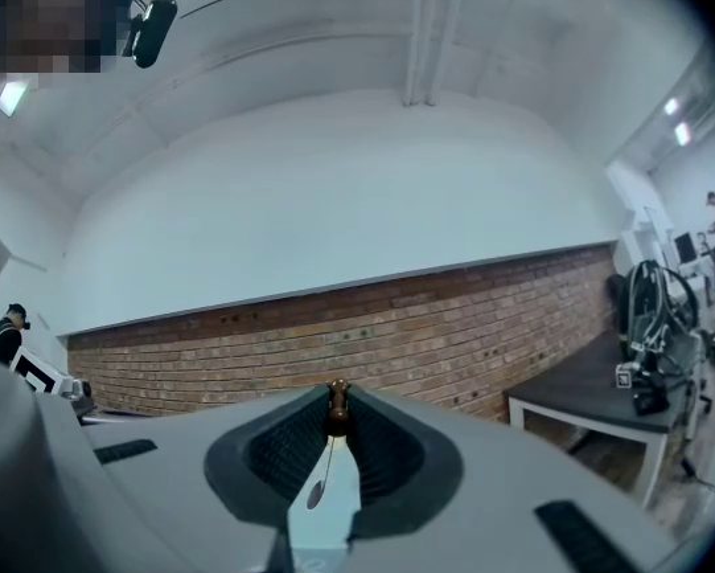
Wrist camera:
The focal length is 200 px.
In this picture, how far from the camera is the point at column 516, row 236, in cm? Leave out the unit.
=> 92.8
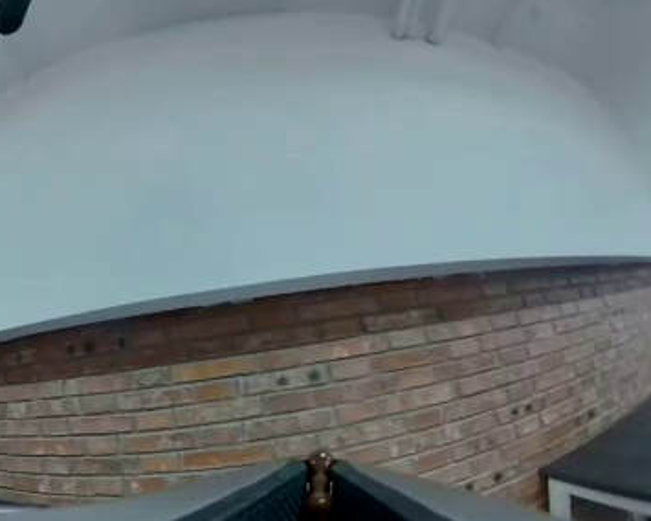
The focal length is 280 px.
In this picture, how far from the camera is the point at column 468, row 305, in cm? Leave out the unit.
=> 80.8
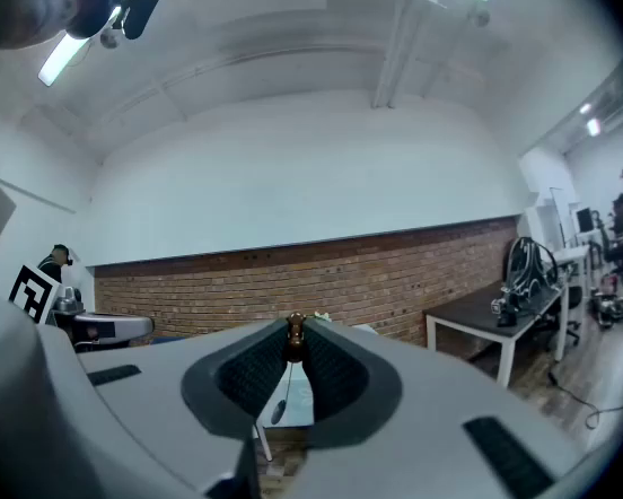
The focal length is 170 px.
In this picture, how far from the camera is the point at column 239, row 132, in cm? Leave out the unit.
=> 131.7
